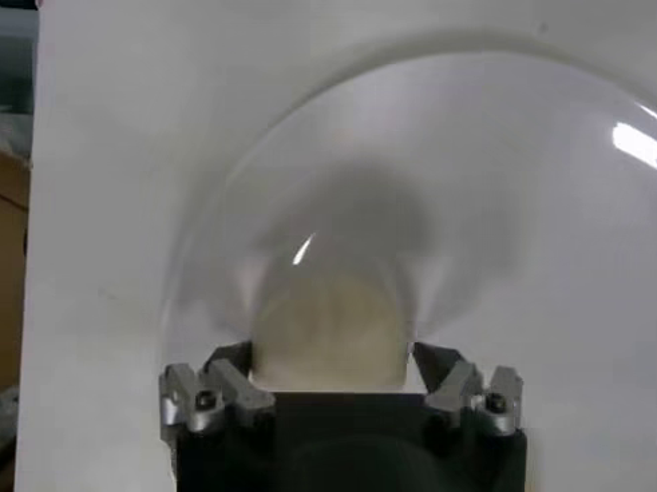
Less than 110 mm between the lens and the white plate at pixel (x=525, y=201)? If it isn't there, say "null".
no

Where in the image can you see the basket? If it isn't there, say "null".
null

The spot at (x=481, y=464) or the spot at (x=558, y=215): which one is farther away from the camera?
Farther: the spot at (x=558, y=215)

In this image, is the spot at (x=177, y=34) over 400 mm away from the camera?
no

